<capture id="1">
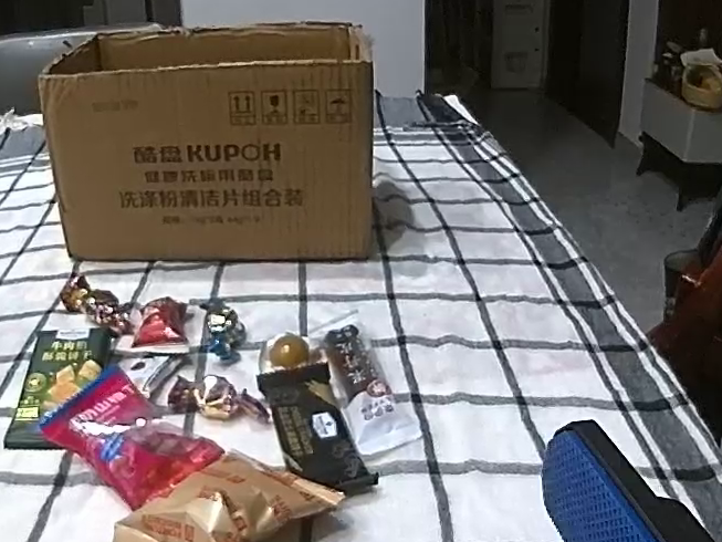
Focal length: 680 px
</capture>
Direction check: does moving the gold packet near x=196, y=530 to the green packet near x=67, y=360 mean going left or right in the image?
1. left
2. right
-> 1
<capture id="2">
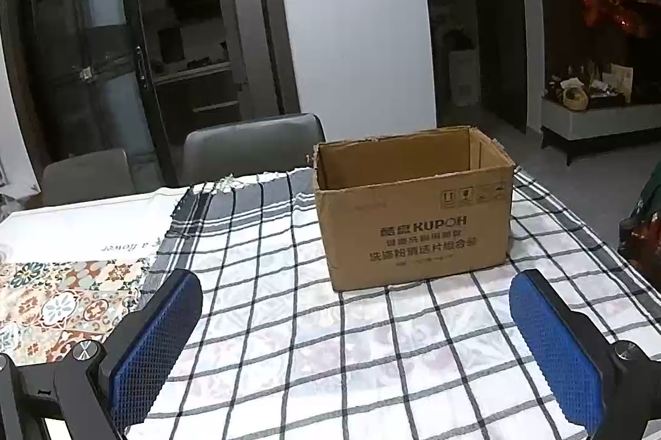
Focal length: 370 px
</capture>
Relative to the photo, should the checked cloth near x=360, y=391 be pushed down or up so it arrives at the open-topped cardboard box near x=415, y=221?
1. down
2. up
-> 2
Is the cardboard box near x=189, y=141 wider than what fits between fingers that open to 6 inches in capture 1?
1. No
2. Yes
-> 2
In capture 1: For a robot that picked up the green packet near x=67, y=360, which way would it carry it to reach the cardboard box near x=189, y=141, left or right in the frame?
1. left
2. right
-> 2
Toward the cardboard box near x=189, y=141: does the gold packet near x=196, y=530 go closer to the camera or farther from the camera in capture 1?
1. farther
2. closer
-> 1
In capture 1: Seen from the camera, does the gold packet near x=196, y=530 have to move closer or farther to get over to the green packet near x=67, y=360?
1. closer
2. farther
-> 2
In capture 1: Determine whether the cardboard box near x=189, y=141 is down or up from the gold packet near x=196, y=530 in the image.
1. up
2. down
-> 1
